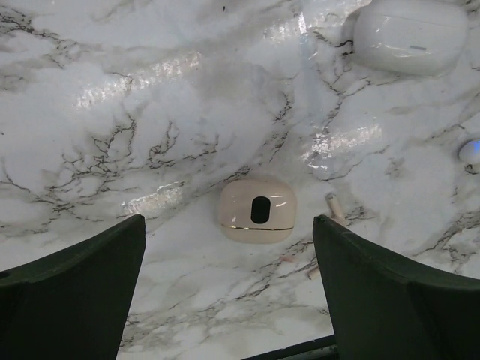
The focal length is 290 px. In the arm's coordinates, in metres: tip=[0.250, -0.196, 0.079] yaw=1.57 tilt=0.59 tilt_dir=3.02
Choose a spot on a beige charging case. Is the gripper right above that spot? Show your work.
Beige charging case: pixel (257, 211)
Spot straight below the gripper: (226, 190)
Gap right in the image ≈ 0.020 m
Gap up in the image ≈ -0.012 m
Image right, in the arm's axes = (cos(yaw), sin(yaw)) = (cos(1.57), sin(1.57)) = (0.001, 1.000)
Image up, in the arm's axes = (-sin(yaw), cos(yaw)) = (-1.000, 0.001)
Move = gap right × image right + gap up × image up = 0.020 × (0.001, 1.000) + (-0.012) × (-1.000, 0.001) = (0.012, 0.020) m
New position = tip + move = (0.250, -0.196) + (0.012, 0.020) = (0.262, -0.176) m
Length of the move = √(0.012² + 0.020²) = 0.023 m
Lined up (within 0.02 m)? 0.023 ≥ 0.02, so no
